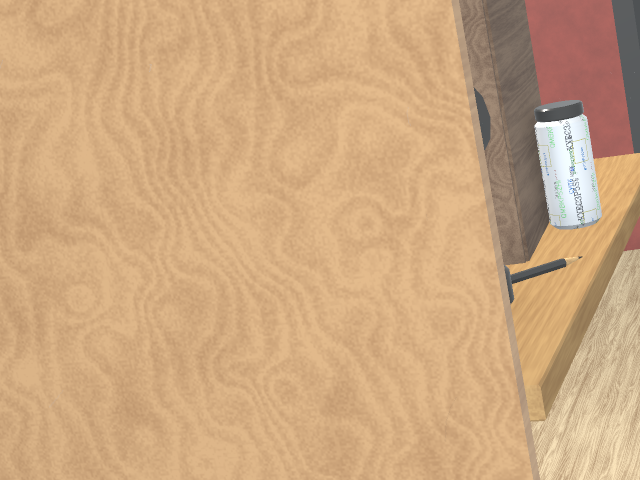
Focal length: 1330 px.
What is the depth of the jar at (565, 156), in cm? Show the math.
Actual span ≈ 14.5 cm
Endpoints: (557, 102), (577, 228)
Span in pixels = √((577 − 557)² + (228 − 102)²) = 128 px
Depth = focal length × actual span ÷ span in pixels = 1330 × 14.5 ÷ 128 = 150.7 cm
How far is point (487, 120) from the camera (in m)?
1.254
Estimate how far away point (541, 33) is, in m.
4.301
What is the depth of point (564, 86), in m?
4.323
